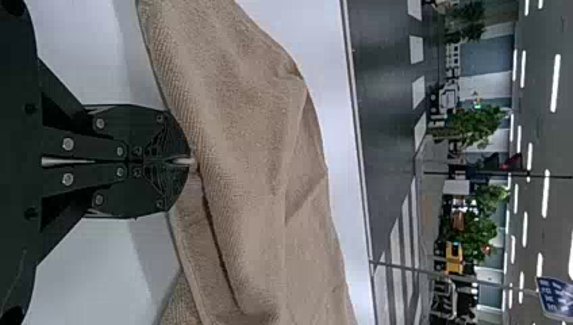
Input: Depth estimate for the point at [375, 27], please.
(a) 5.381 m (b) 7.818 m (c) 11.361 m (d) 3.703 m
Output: (d)
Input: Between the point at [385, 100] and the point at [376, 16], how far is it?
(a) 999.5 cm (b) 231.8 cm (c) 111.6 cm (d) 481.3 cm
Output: (c)
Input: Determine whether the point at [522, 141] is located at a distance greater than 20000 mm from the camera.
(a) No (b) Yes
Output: (a)
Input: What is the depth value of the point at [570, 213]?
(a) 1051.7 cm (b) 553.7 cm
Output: (b)
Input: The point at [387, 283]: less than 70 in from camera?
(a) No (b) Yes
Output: (a)
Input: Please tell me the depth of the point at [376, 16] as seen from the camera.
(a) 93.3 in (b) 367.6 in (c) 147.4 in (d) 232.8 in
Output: (c)
